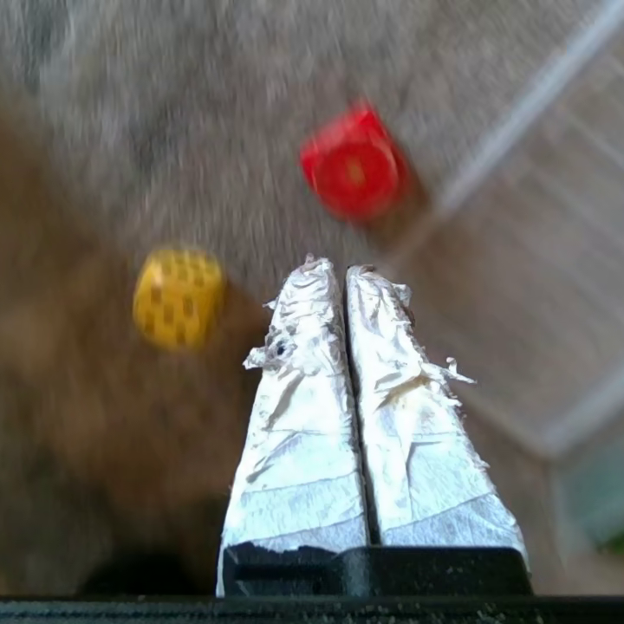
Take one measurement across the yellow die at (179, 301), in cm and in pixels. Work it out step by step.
Physical span ≈ 7.1 cm
Edges: (171, 350), (188, 249)
Apparent span = √((188 − 171)² + (350 − 249)²) = 102 px
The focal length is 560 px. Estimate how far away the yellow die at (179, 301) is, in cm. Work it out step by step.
Depth = focal length × physical span ÷ apparent span = 560 × 7.1 ÷ 102 = 39.0 cm
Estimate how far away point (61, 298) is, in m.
0.434
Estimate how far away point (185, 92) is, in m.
0.353
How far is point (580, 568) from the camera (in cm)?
45.0
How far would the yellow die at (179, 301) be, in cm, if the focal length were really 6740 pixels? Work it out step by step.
Depth = focal length × physical span ÷ apparent span = 6740 × 7.1 ÷ 102 = 469.2 cm
